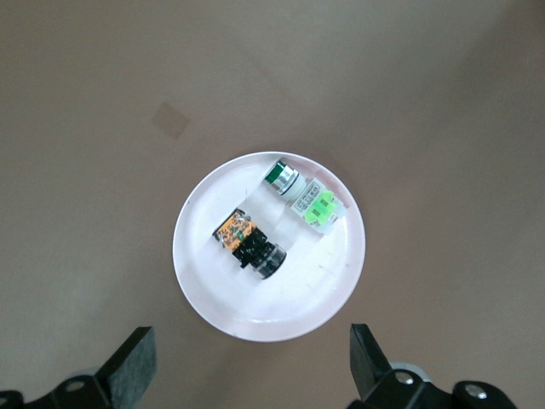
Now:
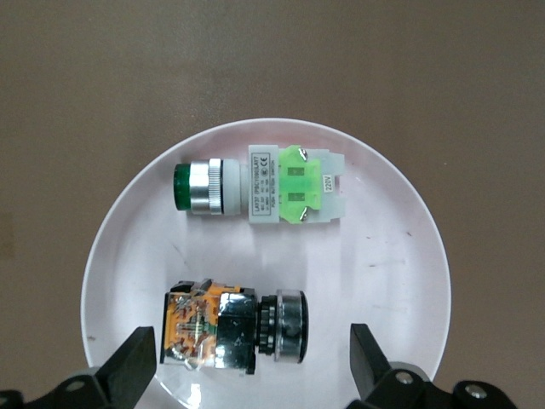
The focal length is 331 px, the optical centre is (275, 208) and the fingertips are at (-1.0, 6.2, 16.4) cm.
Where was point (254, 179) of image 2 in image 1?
[306, 192]
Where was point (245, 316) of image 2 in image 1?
[259, 243]
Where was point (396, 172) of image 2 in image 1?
[362, 235]
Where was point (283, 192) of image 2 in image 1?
[312, 207]
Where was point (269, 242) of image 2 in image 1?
[286, 221]
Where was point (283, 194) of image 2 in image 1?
[312, 208]
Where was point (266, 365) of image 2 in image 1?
[246, 270]
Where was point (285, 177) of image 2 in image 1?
[318, 201]
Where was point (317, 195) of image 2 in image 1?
[324, 218]
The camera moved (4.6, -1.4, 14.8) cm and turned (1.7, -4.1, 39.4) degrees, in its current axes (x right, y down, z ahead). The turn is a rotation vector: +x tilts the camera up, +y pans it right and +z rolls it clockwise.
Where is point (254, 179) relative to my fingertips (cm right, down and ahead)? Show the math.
In image 1: (306, 192)
Lens distortion: small
Corrected for the turn = (306, 192) rotated by (-1.7, 4.1, -39.4) degrees = (314, 177)
Parallax in x = 314 - 254 = 60 px
Pixels from centre = 314 - 275 = 39 px
Depth = (focal length * move right - pixels from centre * move ahead) / parallax = (331 * 4.6 - 39 * 14.8) / 60 = (1522.6 - 577.2) / 60 = 945.4 / 60 = 15.8 cm
Right of the camera = (x - centre x) * depth / focal length = (254 - 275) * 15.8 / 331 = -1.0 cm
Down from the camera = (y - centre y) * depth / focal length = (179 - 208) * 15.8 / 331 = -1.4 cm
Offset = (right, down, depth) - fingertips = (-1.0, -1.4, 15.8) - (-1.0, 6.2, 16.4) = (0.0, -7.6, -0.6) cm
Is that point where the fingertips would close? no
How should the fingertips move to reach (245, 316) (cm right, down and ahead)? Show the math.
In image 1: (259, 243)
Lens distortion: small
Corrected for the turn = (259, 243) rotated by (-1.7, 4.1, -39.4) degrees = (310, 247)
Parallax in y = 247 - 316 = -69 px
Pixels from centre = 247 - 208 = 39 px
Depth = (focal length * move down - pixels from centre * move ahead) / parallax = (331 * (-1.4) - 39 * 14.8) / (-69) = (-463.4 - 577.2) / (-69) = -1040.6 / (-69) = 15.1 cm
Right of the camera = (x - centre x) * depth / focal length = (245 - 275) * 15.1 / 331 = -1.4 cm
Down from the camera = (y - centre y) * depth / focal length = (316 - 208) * 15.1 / 331 = 4.9 cm
Offset = (right, down, depth) - fingertips = (-1.4, 4.9, 15.1) - (-1.0, 6.2, 16.4) = (-0.4, -1.3, -1.3) cm
Is that point where the fingertips would close? maybe
